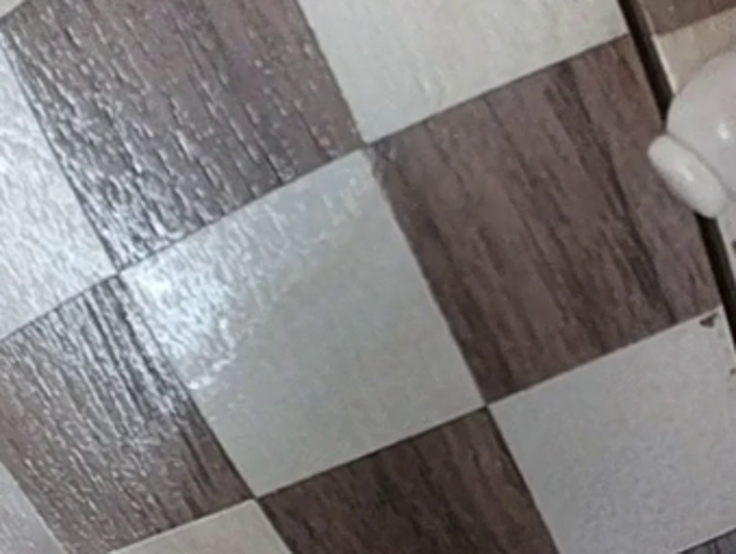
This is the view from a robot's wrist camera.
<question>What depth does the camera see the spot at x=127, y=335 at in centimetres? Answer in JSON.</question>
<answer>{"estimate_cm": 8.0}</answer>
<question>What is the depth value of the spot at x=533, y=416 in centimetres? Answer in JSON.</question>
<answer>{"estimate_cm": 7.9}</answer>
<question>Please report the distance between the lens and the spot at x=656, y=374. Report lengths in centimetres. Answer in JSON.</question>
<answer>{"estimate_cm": 7.7}</answer>
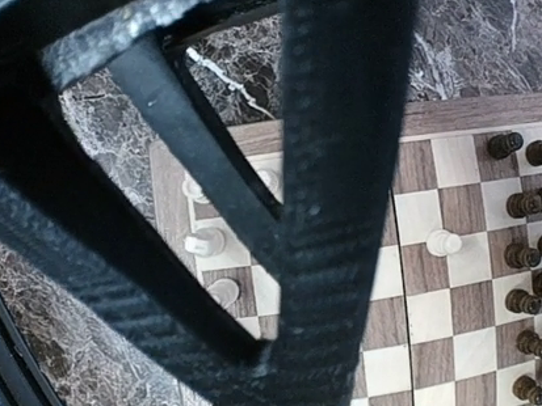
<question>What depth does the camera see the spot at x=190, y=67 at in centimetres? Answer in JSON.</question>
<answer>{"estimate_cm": 29.7}</answer>
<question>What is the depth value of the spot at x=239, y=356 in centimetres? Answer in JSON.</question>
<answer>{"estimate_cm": 5.6}</answer>
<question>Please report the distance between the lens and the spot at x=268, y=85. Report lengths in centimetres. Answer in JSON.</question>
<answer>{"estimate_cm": 29.4}</answer>
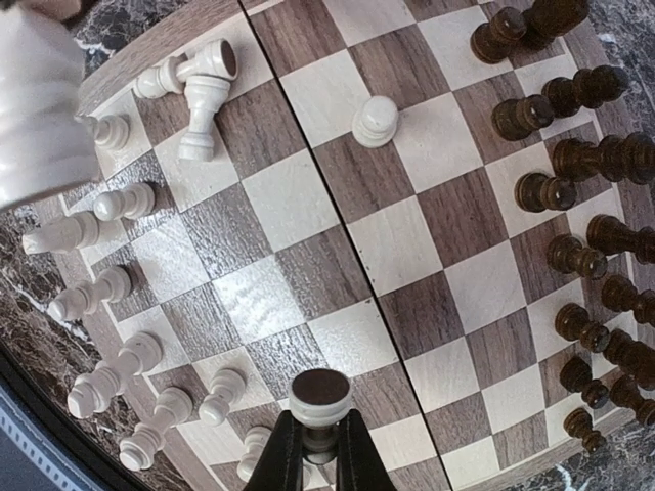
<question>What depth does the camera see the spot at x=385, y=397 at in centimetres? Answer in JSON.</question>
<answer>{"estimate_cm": 14.1}</answer>
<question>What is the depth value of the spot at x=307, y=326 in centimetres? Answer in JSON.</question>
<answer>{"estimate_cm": 13.8}</answer>
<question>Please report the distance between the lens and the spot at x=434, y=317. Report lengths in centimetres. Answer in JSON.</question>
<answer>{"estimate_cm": 13.2}</answer>
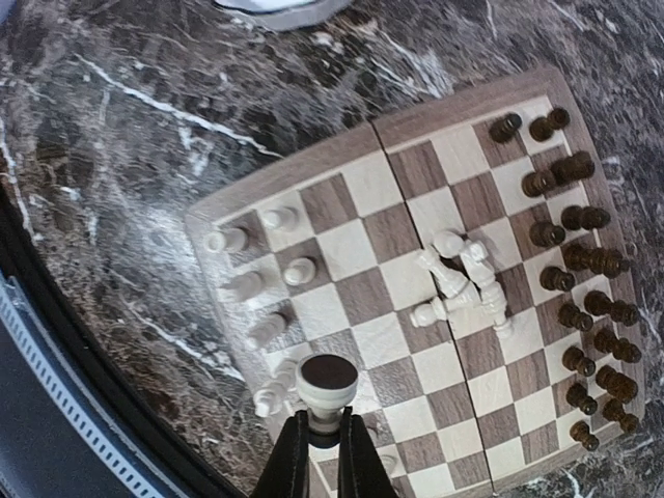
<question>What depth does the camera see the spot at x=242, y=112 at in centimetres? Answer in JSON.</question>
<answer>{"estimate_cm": 24.9}</answer>
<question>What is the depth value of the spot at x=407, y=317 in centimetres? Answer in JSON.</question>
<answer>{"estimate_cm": 21.3}</answer>
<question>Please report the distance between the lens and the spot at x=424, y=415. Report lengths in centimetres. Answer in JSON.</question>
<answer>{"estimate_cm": 21.4}</answer>
